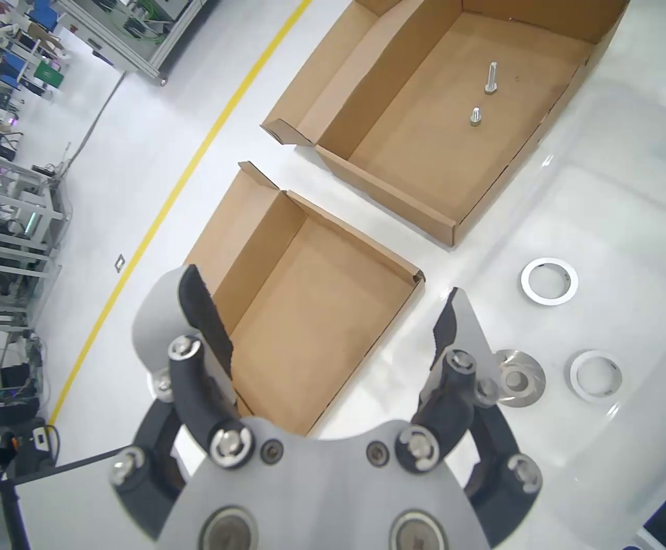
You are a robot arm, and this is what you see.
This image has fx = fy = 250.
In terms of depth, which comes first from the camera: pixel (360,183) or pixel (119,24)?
pixel (360,183)
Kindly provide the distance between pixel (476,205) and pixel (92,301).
2.948 m
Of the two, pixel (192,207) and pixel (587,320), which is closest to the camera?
pixel (587,320)
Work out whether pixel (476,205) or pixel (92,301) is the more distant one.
pixel (92,301)
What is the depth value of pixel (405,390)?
0.290 m
